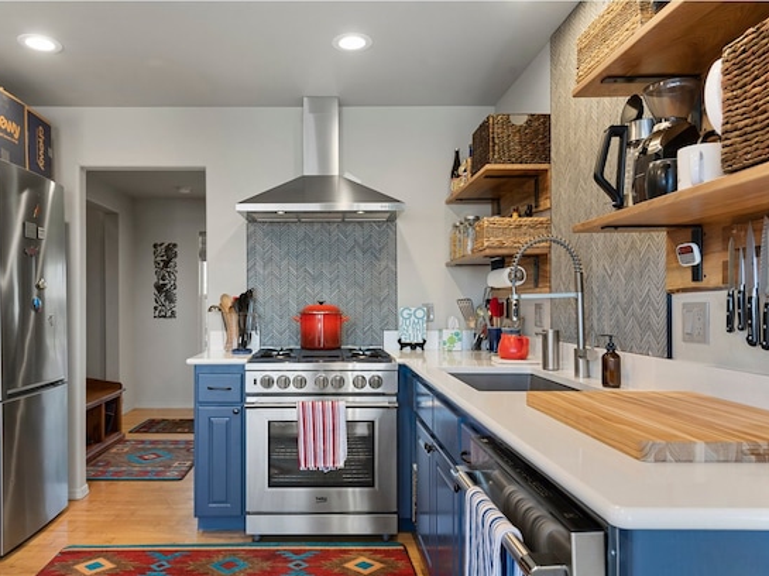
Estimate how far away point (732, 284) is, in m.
1.463
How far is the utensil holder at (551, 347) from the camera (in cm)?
233.4
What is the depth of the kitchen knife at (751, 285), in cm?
138.8
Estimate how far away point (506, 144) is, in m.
2.715
